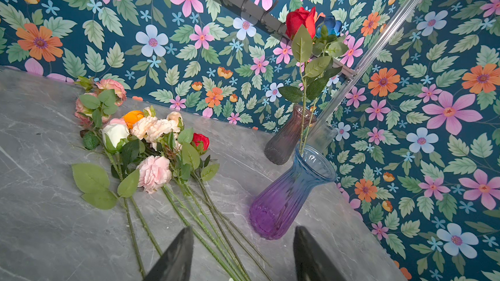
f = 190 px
> If the vase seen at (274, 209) and the pink peony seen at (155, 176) swapped places, which way would the pink peony have to move across the image, right or left? Format: JSON
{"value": "right"}
> Looking from the camera, on which side of the pink peony would you fail to find the vase, left or right? Format: JSON
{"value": "left"}
